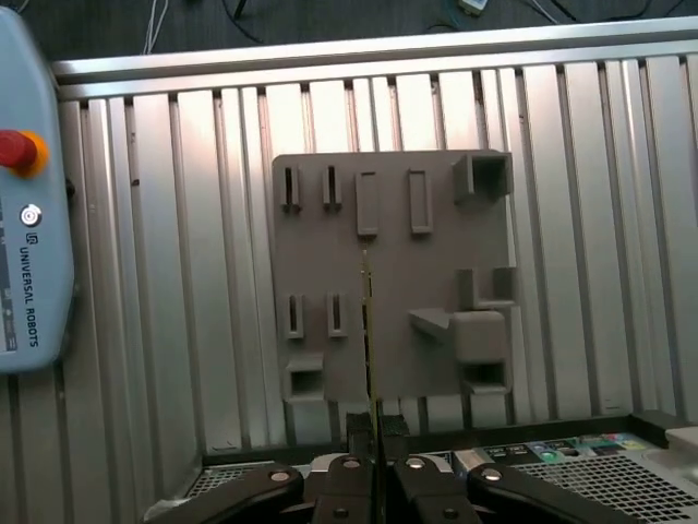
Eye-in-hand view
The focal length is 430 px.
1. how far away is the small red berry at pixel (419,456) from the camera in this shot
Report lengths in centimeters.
not in view
